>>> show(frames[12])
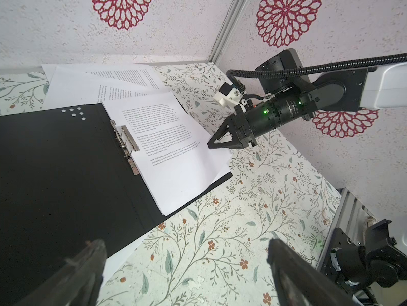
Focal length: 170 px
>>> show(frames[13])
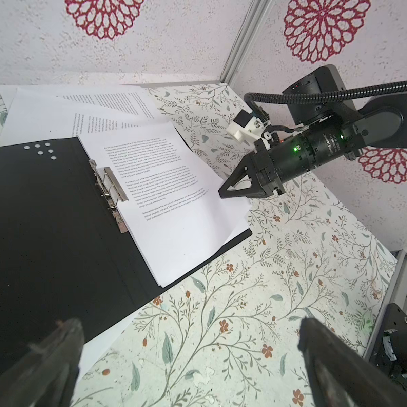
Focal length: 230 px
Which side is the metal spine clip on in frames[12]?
Left.
